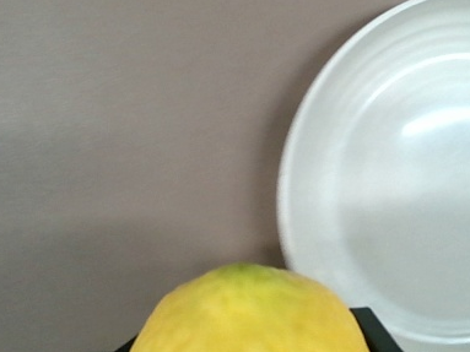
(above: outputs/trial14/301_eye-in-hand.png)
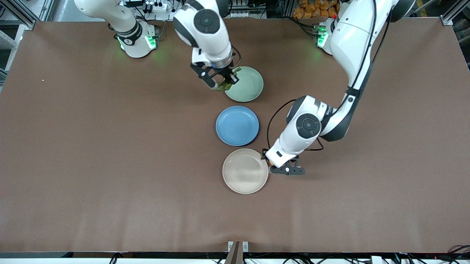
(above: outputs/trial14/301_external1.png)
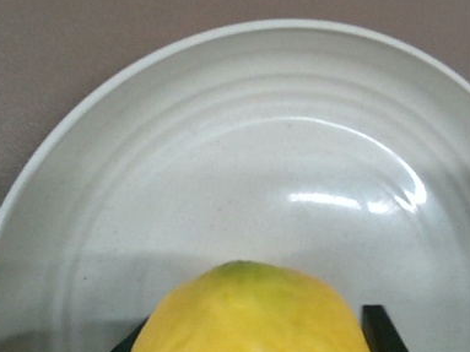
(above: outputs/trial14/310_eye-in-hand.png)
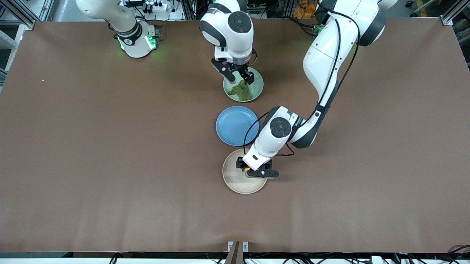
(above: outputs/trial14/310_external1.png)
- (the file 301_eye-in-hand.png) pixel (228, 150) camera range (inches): 9.2
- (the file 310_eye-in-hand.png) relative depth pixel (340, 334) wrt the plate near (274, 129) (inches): -2.1
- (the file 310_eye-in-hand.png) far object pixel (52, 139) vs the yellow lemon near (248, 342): pixel (52, 139)
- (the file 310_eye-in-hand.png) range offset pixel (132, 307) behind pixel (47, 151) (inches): 0.9
